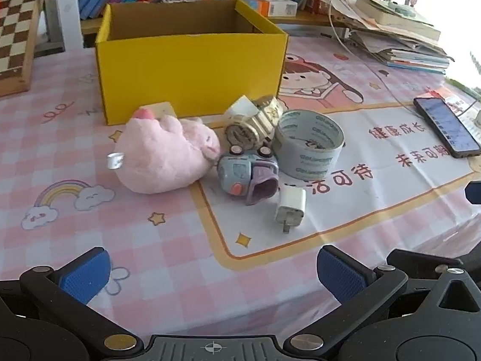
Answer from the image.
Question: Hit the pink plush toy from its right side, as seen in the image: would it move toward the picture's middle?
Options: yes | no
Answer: no

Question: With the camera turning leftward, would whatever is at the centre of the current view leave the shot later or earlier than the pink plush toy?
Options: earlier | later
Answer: earlier

